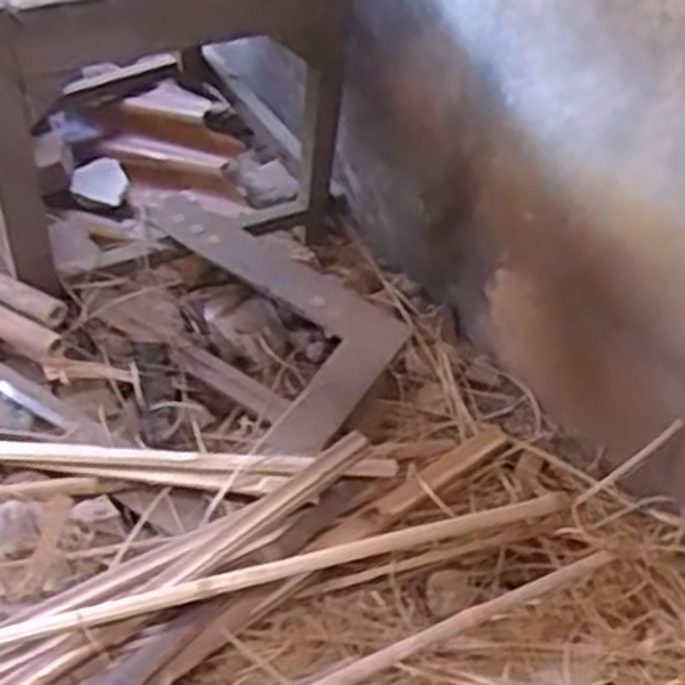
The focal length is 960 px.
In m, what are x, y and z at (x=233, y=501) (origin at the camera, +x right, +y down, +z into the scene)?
(-0.117, 0.173, 1.043)

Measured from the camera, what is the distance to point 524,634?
97.7 cm

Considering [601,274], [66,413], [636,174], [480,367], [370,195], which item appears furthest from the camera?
[370,195]

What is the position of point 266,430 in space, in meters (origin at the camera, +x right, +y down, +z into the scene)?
(-0.086, 0.104, 1.120)

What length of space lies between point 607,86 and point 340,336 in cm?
45.9

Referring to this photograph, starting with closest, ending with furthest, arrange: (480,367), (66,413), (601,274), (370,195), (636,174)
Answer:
(636,174), (601,274), (66,413), (480,367), (370,195)

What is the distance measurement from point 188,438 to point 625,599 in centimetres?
54.7

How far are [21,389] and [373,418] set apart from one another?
1.342ft

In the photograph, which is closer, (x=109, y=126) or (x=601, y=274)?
(x=601, y=274)

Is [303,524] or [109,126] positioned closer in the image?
[303,524]

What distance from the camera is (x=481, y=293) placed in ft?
4.018

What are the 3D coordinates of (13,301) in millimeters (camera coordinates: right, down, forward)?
(-390, -46, 1189)

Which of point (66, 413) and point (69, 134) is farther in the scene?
point (69, 134)

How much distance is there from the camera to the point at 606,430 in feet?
3.670

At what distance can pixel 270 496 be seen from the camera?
1034 millimetres

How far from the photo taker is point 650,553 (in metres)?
1.011

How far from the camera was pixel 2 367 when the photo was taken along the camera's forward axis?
1.173 metres

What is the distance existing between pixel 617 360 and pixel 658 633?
30.1 cm

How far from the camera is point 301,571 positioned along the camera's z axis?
975 millimetres

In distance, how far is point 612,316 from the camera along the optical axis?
1027mm

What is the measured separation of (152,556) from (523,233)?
53.6 centimetres

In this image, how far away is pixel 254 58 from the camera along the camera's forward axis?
56.83 inches

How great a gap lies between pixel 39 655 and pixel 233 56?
2.941 feet
